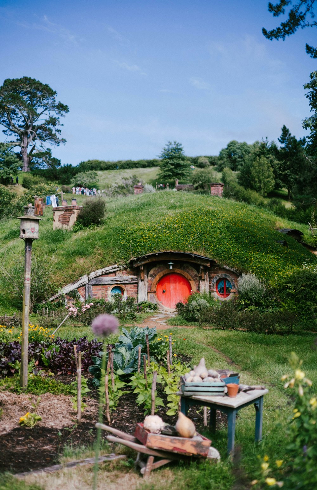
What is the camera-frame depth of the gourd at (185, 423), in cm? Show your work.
Edge pixels: (181, 412), (181, 436)
True span across the line of sight ≈ 24.0 cm
Span in pixels = 436 − 412 = 24 px
Focal length ≈ 360 px
Depth = focal length × true span ÷ span in pixels = 360 × 24.0 ÷ 24 = 360.0 cm
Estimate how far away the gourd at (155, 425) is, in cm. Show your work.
Edge pixels: (145, 417), (162, 430)
True span across the line of sight ≈ 20.9 cm
Span in pixels = √((162 − 145)² + (430 − 417)²) = 21 px
Depth = focal length × true span ÷ span in pixels = 360 × 20.9 ÷ 21 = 358.3 cm
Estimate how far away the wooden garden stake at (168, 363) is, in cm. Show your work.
Edge pixels: (167, 350), (169, 373)
True span across the line of sight ≈ 39.0 cm
Span in pixels = √((169 − 167)² + (373 − 350)²) = 23 px
Depth = focal length × true span ÷ span in pixels = 360 × 39.0 ÷ 23 = 610.4 cm
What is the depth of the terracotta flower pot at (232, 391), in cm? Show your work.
Edge pixels: (232, 383), (232, 397)
True span across the line of sight ≈ 15.2 cm
Span in pixels = 397 − 383 = 14 px
Depth = focal length × true span ÷ span in pixels = 360 × 15.2 ÷ 14 = 390.9 cm
